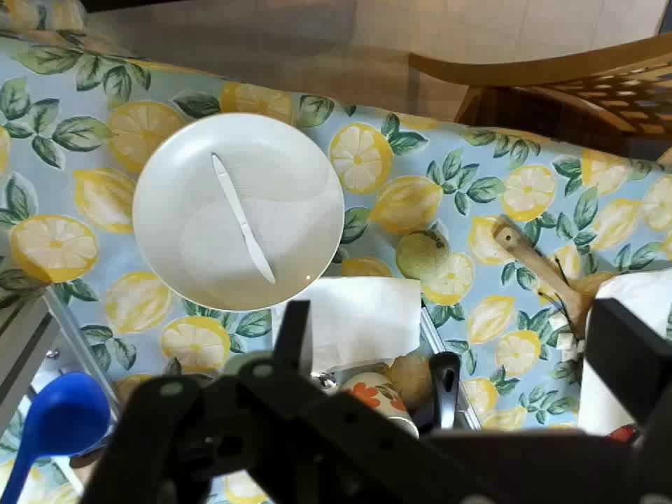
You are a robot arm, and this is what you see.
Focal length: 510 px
Input: Which sits closer to the camera, the spot at x=414, y=151 or the spot at x=628, y=243, in this frame? Format: JSON
Output: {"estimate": "spot at x=414, y=151"}
Input: nearer the camera? the spot at x=262, y=440 or the spot at x=2, y=124
Format: JSON
Output: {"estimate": "spot at x=262, y=440"}
Input: what is distance between the spot at x=414, y=151 and the spot at x=628, y=243
Report lengths in m. Format: JSON
Output: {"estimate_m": 0.360}
Input: Please report the distance between the lens and the spot at x=201, y=83. Report lengths in m. Format: JSON
Output: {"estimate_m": 0.521}
Input: Can you tell if the spot at x=464, y=229 is more than 0.3m away from the camera? Format: JSON
Output: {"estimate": true}
Input: distance from camera to the spot at x=474, y=141? Report lengths in m. Format: JSON
Output: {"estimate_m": 0.603}
Input: Please give distance of the spot at x=201, y=83 from the spot at x=474, y=141. Report lengths in m. Format: JSON
Output: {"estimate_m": 0.312}
